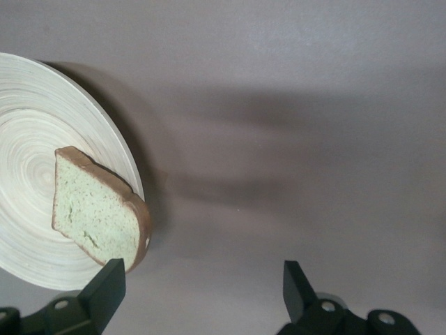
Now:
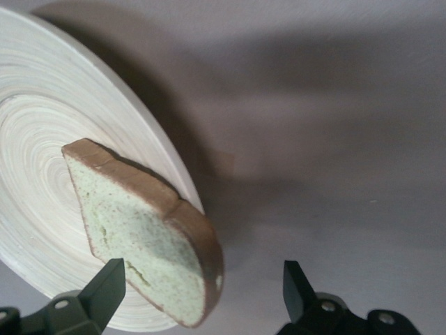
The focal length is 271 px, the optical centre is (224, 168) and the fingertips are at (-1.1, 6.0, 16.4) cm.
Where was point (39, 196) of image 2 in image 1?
[13, 179]
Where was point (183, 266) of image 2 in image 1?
[128, 230]
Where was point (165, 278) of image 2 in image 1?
[112, 240]
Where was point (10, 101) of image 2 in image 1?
[19, 111]
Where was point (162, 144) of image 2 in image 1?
[129, 161]
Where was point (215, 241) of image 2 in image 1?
[149, 219]
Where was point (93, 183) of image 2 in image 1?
[75, 176]
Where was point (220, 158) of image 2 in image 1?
[159, 174]
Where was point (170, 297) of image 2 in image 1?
[113, 254]
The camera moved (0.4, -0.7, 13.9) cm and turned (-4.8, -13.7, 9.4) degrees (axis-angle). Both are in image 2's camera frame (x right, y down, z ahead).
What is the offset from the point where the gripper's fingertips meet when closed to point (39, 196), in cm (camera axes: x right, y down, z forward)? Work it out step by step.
Match in image 1: (13, 179)
Lens distortion: small
Corrected for the turn = (13, 179) rotated by (4.8, 13.7, -9.4) degrees = (105, 181)
Parallax in x = 105 - 39 = 66 px
Pixels from centre = 105 - 224 = -119 px
Depth = (focal length * move right - pixels from centre * move ahead) / parallax = (271 * 0.4 - (-119) * 13.9) / 66 = (108.4 - (-1654.1)) / 66 = 1762.5 / 66 = 26.7 cm
Right of the camera ≈ -18.5 cm
Down from the camera ≈ 2.8 cm
Offset = (right, down, depth) - fingertips = (-18.5, 2.8, 26.7) - (-1.1, 6.0, 16.4) = (-17.4, -3.2, 10.3) cm
Is that point where the fingertips would close? no
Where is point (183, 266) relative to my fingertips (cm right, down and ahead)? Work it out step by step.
Match in image 1: (128, 230)
Lens distortion: small
Corrected for the turn = (128, 230) rotated by (4.8, 13.7, -9.4) degrees = (206, 213)
Parallax in y = 213 - 266 = -53 px
Pixels from centre = 213 - 168 = 45 px
Depth = (focal length * move down - pixels from centre * move ahead) / parallax = (271 * (-0.7) - 45 * 13.9) / (-53) = (-189.7 - 625.5) / (-53) = -815.2 / (-53) = 15.4 cm
Right of the camera = (x - centre x) * depth / focal length = (183 - 224) * 15.4 / 271 = -2.3 cm
Down from the camera = (y - centre y) * depth / focal length = (266 - 168) * 15.4 / 271 = 5.6 cm
Offset = (right, down, depth) - fingertips = (-2.3, 5.6, 15.4) - (-1.1, 6.0, 16.4) = (-1.2, -0.4, -1.0) cm
Is that point where the fingertips would close? yes
